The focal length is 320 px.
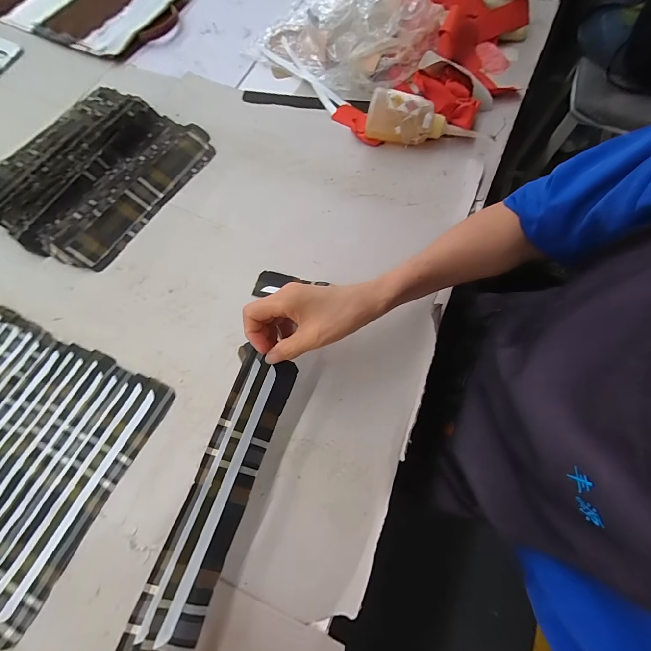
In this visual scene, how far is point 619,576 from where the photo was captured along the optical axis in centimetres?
20.2

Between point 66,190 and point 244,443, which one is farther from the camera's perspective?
point 66,190

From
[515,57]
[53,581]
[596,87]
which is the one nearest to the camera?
[53,581]

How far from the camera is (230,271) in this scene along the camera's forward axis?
0.44 m

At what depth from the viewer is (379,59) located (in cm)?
54.3

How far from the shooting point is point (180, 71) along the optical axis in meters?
0.63

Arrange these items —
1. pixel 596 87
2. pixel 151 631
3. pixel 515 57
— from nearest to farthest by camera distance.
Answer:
pixel 151 631 → pixel 515 57 → pixel 596 87

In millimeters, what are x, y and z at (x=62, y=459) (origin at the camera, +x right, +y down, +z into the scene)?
(-288, 147, 351)

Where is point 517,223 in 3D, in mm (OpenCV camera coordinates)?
(198, -105, 330)

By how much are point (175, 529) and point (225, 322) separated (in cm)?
22.2

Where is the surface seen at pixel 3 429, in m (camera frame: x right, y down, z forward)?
(-0.368, 0.118, 0.366)

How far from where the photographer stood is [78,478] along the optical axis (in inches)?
13.48

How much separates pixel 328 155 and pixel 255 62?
263 millimetres

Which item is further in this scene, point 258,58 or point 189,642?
point 258,58

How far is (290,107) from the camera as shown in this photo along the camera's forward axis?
56.3 cm

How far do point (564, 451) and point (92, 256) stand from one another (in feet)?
1.88

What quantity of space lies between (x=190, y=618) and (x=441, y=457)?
34.5cm

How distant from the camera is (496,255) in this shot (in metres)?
0.33

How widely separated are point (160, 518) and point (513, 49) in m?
0.91

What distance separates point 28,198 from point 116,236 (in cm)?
12.9

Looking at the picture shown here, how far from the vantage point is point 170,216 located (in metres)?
0.47

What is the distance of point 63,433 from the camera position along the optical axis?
1.187ft

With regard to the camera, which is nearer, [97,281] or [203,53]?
[97,281]
